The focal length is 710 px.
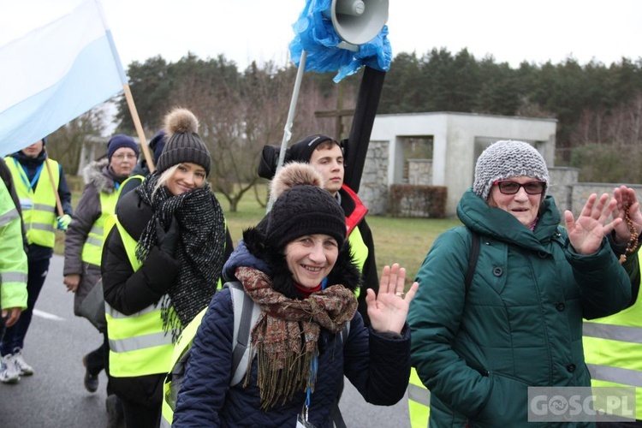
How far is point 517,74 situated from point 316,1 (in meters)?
47.2

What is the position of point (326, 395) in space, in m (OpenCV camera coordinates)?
(0.02, 0.61, 2.36)

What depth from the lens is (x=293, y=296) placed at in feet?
7.47

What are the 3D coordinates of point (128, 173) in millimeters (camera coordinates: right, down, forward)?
(-1548, -328, 5703)

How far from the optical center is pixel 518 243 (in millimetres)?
2557

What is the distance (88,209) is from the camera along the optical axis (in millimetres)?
5566

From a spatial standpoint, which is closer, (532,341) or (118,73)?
(532,341)

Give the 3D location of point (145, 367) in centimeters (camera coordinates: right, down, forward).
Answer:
(-92, 81, 373)

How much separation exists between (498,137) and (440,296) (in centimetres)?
2439

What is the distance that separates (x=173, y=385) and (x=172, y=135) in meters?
1.92

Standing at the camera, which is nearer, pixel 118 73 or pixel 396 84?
pixel 118 73

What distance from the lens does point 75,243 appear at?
18.1ft

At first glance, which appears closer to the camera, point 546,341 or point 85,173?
point 546,341

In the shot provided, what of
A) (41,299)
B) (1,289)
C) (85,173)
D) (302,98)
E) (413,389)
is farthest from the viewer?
(302,98)

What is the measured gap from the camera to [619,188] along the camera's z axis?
2.58 m

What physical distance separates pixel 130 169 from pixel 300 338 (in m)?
3.86

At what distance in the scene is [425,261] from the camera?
2.74 metres

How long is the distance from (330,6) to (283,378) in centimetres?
214

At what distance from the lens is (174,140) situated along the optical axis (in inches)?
153

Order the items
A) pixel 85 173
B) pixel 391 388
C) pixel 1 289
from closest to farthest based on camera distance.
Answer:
1. pixel 391 388
2. pixel 1 289
3. pixel 85 173

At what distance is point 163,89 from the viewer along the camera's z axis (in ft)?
130

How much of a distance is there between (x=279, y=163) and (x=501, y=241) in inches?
54.7

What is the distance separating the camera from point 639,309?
3041 millimetres
